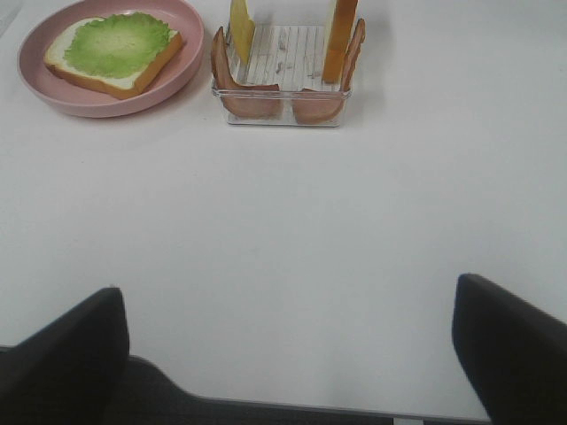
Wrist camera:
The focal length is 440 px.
What distance lies between the plate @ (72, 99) and the tips of the gripper? Round it. Roughly 44 centimeters
